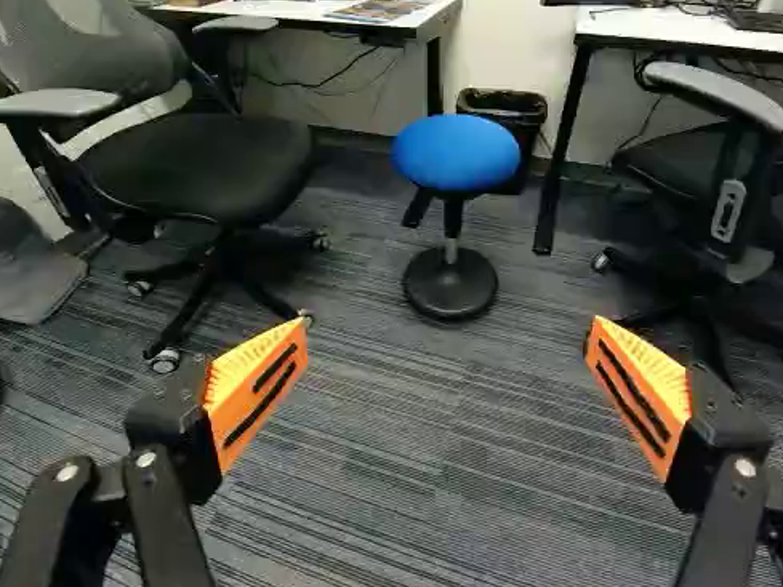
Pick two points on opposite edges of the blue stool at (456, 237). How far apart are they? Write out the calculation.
Real size ≈ 60.3 cm
Endpoints: (456, 115), (456, 320)
Size in the image = 320 - 115 = 205 px
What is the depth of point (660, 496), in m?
0.867
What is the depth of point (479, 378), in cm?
109.1
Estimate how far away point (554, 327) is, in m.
1.228
